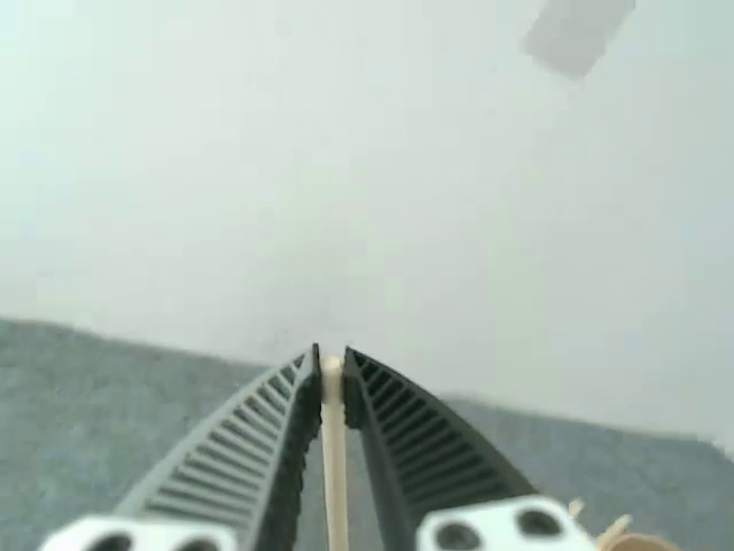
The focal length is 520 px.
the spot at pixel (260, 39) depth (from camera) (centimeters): 33.7
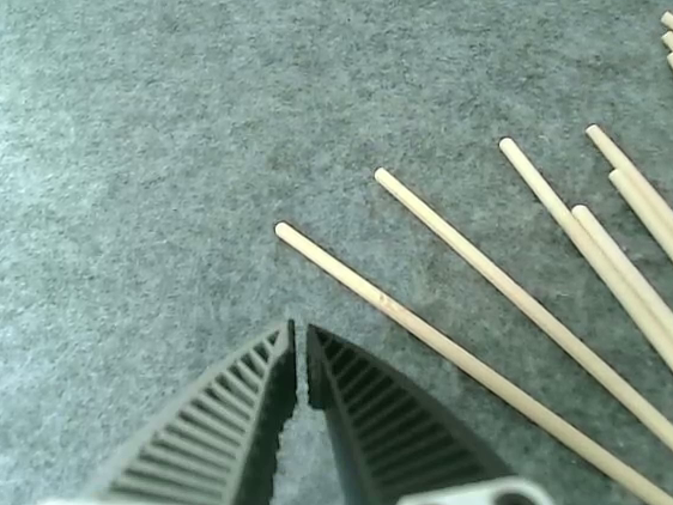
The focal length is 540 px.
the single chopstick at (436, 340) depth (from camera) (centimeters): 17.9
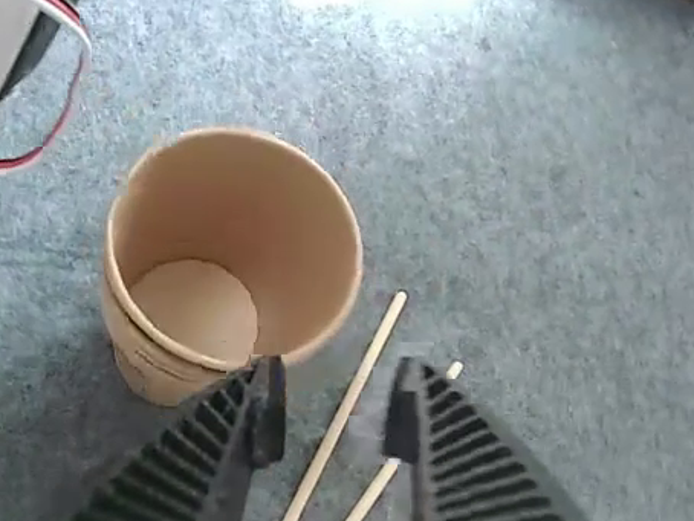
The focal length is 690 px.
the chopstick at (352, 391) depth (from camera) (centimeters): 31.8
